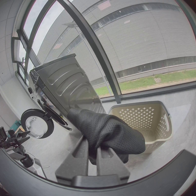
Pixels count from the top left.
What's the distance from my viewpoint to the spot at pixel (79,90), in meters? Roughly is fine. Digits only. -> 0.49
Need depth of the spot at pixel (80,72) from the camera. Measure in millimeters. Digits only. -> 528
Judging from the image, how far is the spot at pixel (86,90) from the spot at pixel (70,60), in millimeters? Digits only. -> 277
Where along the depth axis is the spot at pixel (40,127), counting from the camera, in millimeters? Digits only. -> 582
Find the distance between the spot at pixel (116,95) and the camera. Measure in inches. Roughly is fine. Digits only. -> 36
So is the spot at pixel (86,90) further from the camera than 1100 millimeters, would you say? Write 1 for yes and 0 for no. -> 0
